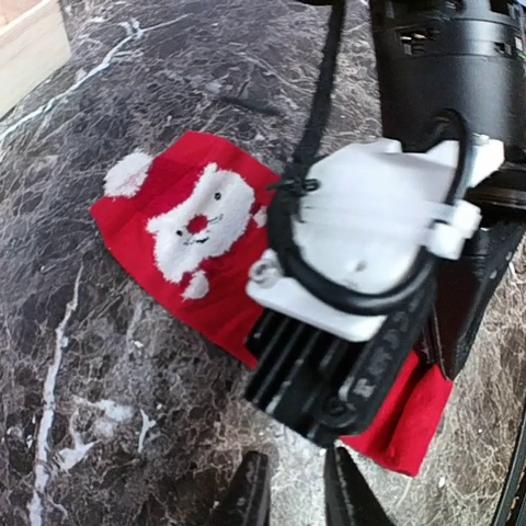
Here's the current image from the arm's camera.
Vertical direction in the photo, the bright red fabric sock at 180,216 to the wooden tray at 7,44: up.
Left/right direction to push the bright red fabric sock at 180,216 to the wooden tray at 7,44: left.
